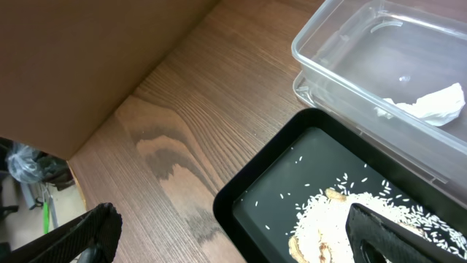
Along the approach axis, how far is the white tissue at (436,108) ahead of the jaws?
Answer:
Approximately 0.164 m.
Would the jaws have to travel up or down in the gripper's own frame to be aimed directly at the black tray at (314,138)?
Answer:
Down.
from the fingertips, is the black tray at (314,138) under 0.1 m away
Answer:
Nope.
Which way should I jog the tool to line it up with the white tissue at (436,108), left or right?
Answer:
Right.
